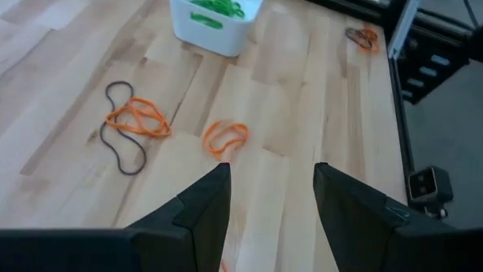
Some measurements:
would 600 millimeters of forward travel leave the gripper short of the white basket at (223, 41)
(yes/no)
no
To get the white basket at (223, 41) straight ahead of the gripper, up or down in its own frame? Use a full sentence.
In the gripper's frame, the vertical direction toward the white basket at (223, 41) is up.
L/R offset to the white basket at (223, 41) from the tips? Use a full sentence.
With respect to the gripper tips, the lateral displacement of the white basket at (223, 41) is 2.2 inches to the left.
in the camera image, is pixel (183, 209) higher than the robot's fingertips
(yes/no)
No.
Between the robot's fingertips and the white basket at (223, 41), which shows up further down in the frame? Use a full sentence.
The robot's fingertips are further down in the frame.
